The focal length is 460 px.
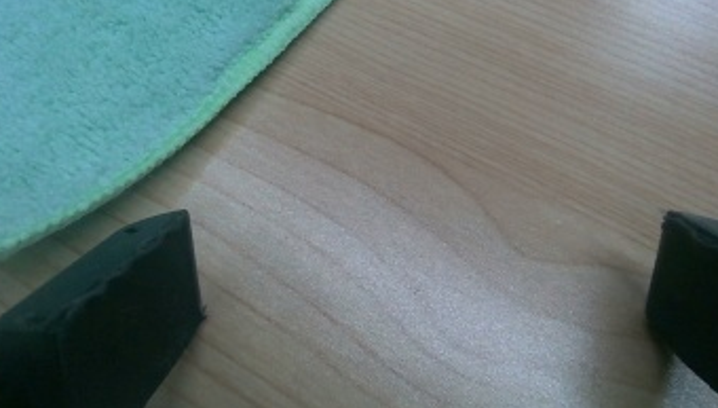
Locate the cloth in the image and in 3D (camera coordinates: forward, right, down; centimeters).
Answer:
(93, 75), at (12.8, -7.2, -3.5)

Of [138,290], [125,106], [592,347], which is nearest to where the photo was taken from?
[138,290]

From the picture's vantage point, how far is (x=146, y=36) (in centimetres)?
13.4

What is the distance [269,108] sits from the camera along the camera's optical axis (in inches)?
4.77

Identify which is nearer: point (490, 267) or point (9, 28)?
point (490, 267)

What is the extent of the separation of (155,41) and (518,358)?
0.414 ft

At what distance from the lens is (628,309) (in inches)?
3.75

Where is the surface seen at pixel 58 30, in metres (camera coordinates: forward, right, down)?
(0.136, -0.087, -0.050)

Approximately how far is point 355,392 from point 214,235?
0.154ft

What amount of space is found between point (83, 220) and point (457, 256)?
0.087 m

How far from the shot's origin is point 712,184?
107 mm

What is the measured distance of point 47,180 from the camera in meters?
0.114

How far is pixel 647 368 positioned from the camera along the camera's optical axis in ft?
0.296

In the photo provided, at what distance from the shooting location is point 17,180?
0.114 metres

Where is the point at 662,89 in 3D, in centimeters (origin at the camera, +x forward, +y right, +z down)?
(12.0, 8.2, -3.1)

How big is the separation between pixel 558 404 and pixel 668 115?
81 mm

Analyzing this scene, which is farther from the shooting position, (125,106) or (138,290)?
(125,106)

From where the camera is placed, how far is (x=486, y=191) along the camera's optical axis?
0.357 feet
